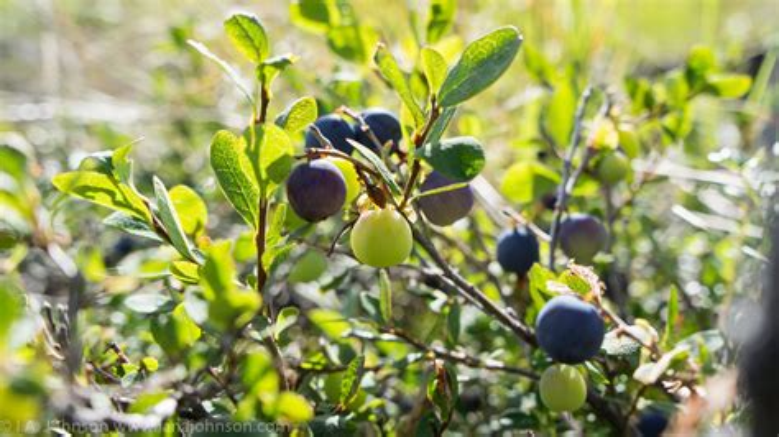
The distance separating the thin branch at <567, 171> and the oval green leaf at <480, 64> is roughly 4.9 centimetres.
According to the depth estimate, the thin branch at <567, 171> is 20.8 centimetres from the camera.
